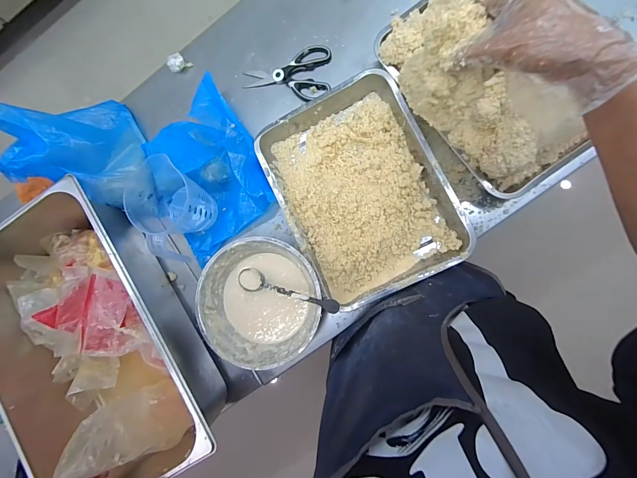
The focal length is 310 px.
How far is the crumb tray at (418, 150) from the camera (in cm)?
58.1
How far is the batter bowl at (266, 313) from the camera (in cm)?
58.8
